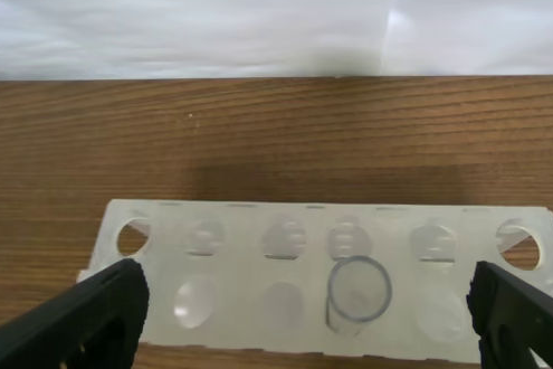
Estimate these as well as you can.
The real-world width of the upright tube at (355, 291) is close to 22mm.
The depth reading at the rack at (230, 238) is 143mm.
